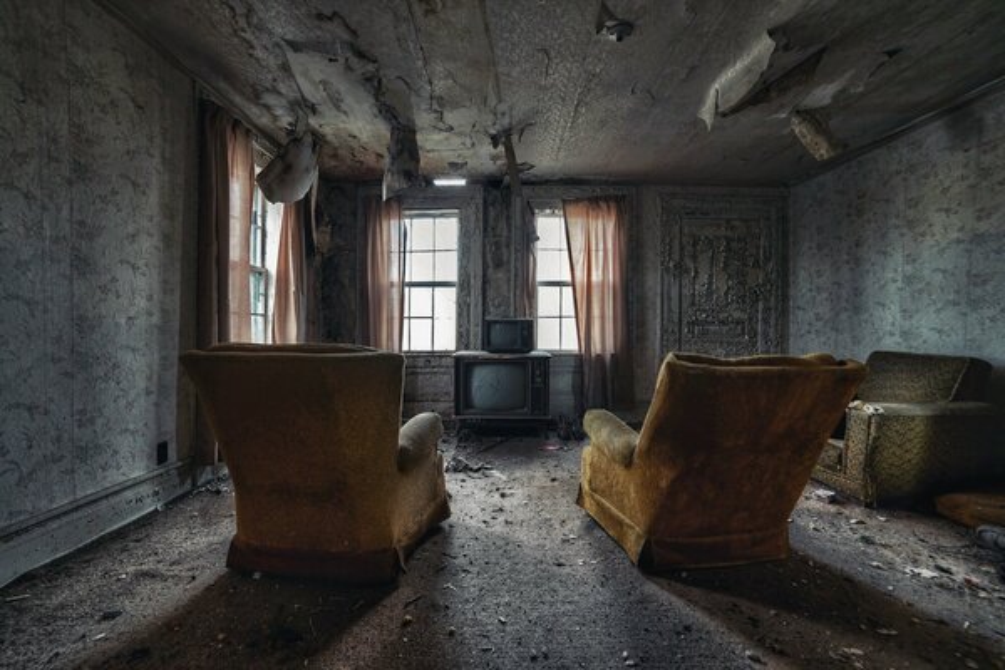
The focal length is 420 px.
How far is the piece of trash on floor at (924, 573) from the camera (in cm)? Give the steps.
Endpoints: (905, 569), (938, 576)
True span ≈ 14.2 cm
Span in the image = √((938 - 905)² + (576 - 569)²) = 34 px
Distance from the camera = focal length × true span / span in the image = 420 × 14.2 / 34 = 175.4 cm
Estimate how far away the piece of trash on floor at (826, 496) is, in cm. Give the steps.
Endpoints: (809, 493), (842, 501)
True span ≈ 20.6 cm
Span in the image = √((842 - 809)² + (501 - 493)²) = 34 px
Distance from the camera = focal length × true span / span in the image = 420 × 20.6 / 34 = 254.5 cm
